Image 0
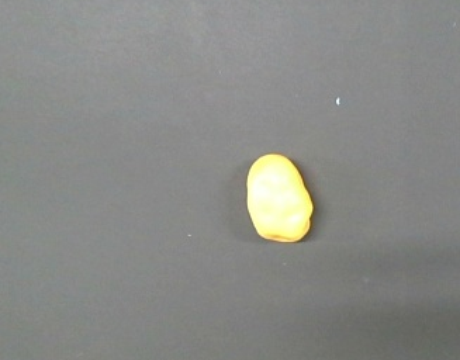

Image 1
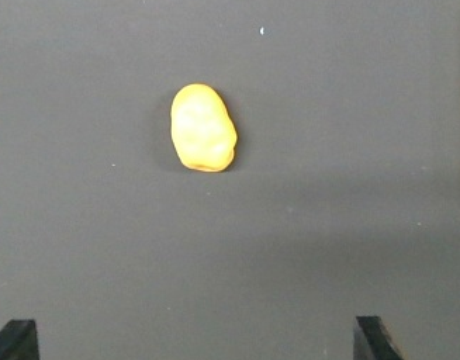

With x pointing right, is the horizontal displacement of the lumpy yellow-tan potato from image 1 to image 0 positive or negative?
Positive.
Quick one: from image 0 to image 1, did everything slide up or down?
Up.
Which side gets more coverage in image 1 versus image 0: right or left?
Right.
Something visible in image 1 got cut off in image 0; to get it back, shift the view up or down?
Down.
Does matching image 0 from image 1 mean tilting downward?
No.
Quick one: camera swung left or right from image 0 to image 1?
Right.
